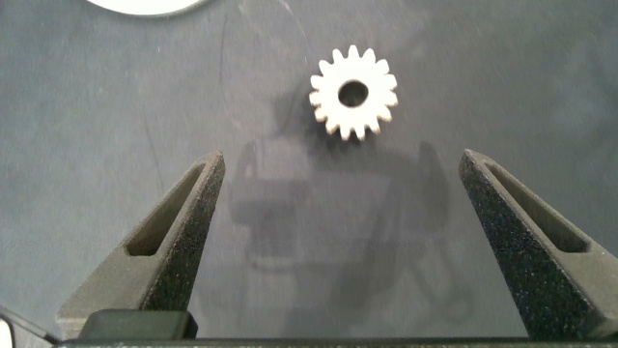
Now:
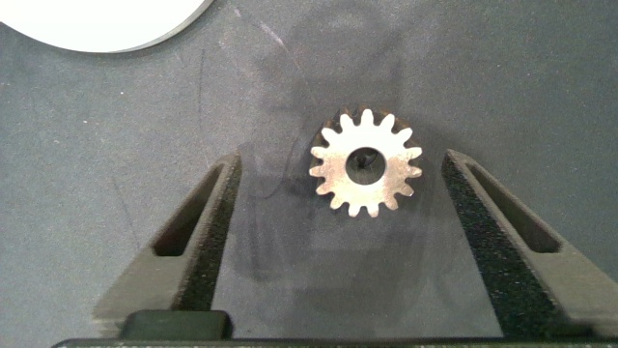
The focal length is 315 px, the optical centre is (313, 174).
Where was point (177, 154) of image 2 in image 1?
[200, 99]
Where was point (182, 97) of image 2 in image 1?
[208, 51]
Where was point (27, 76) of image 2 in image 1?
[83, 36]
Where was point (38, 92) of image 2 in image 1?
[90, 49]
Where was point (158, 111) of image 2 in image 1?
[187, 63]
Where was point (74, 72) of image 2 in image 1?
[122, 31]
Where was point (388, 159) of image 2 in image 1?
[370, 87]
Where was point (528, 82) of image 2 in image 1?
[479, 36]
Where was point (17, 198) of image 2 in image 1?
[63, 142]
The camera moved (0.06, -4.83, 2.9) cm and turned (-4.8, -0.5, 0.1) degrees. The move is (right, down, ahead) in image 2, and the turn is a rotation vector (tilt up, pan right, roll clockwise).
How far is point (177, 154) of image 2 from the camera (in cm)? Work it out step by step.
In image 1: (200, 99)
Lens distortion: small
With the camera's turn undone = (200, 99) rotated by (4.8, 0.5, -0.1) degrees = (200, 71)
Parallax in y = 71 − 154 = -83 px
Pixels from centre = 71 − 174 = -103 px
Depth = (focal length × move down − pixels from centre × move ahead) / parallax = (315 × (-4.83) − (-103) × 2.9) / (-83) = (-1521.45 − (-298.7)) / (-83) = -1222.75 / (-83) = 14.7 cm
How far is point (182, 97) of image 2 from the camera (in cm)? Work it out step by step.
In image 1: (208, 51)
Lens distortion: small
With the camera's turn undone = (208, 51) rotated by (4.8, 0.5, -0.1) degrees = (207, 20)
Parallax in y = 20 − 97 = -77 px
Pixels from centre = 20 − 174 = -154 px
Depth = (focal length × move down − pixels from centre × move ahead) / parallax = (315 × (-4.83) − (-154) × 2.9) / (-77) = (-1521.45 − (-446.6)) / (-77) = -1074.85 / (-77) = 14.0 cm
